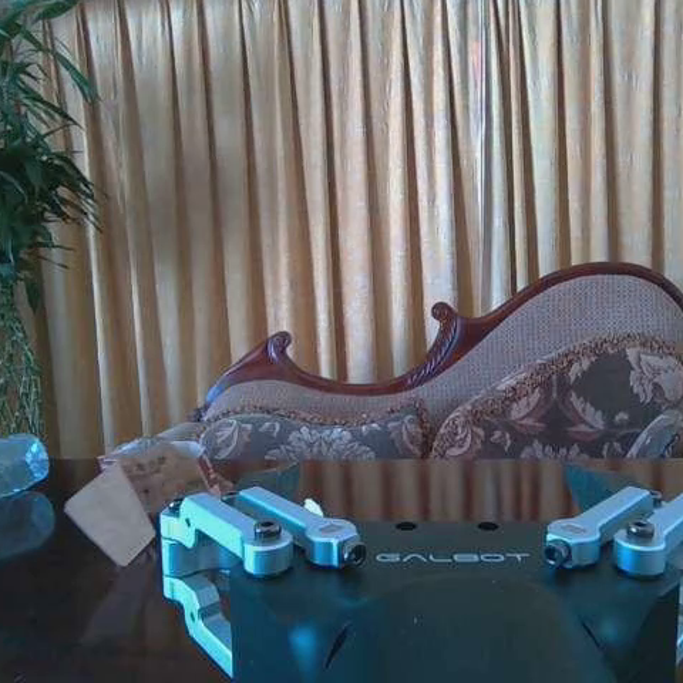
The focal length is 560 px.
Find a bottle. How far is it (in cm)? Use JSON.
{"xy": [16, 461], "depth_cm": 60.2}
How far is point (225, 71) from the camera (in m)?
2.40
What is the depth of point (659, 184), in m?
2.26
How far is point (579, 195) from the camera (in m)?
2.31
